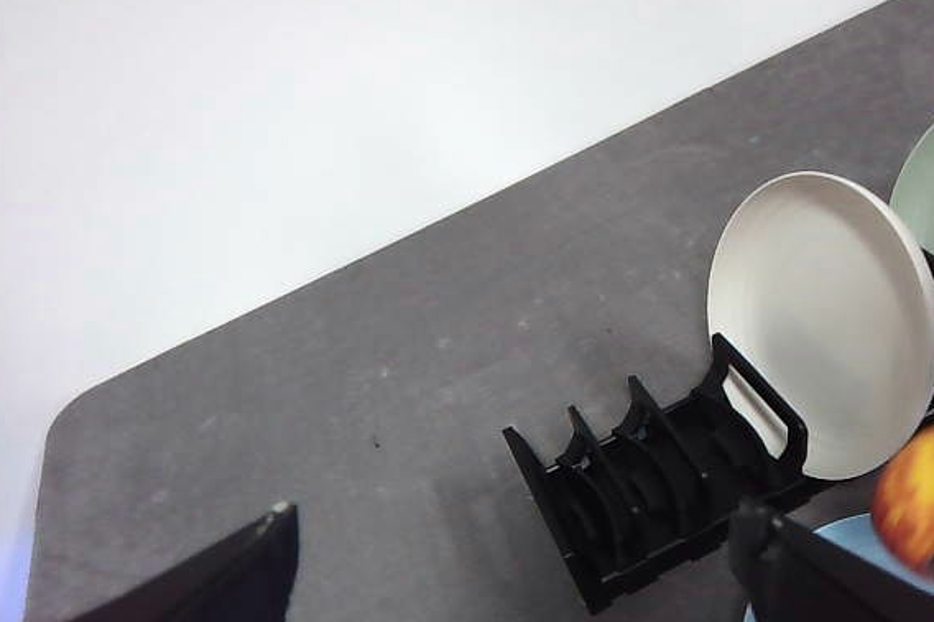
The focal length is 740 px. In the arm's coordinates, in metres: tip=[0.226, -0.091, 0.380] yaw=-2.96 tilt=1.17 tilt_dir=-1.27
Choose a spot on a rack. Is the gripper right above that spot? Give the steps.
Rack: at (635, 499)
Going straight down, the gripper lands: below the image
Offset right in the image: about -0.007 m
Offset up in the image: about 0.244 m
Image right, in the arm's axes = (cos(yaw), sin(yaw)) = (cos(-2.96), sin(-2.96)) = (-0.984, -0.181)
Image up, in the arm's axes = (-sin(yaw), cos(yaw)) = (0.181, -0.984)
Move = offset right * image right + offset up * image up = -0.007 * (-0.984, -0.181) + 0.244 * (0.181, -0.984) = (0.051, -0.239) m
New position = tip + move = (0.226, -0.091) + (0.051, -0.239) = (0.277, -0.330) m
Length of the move = sqrt(0.051^2 + (-0.239)^2) = 0.244 m
Lined up (within 0.02 m)? 0.244 >= 0.02, so no
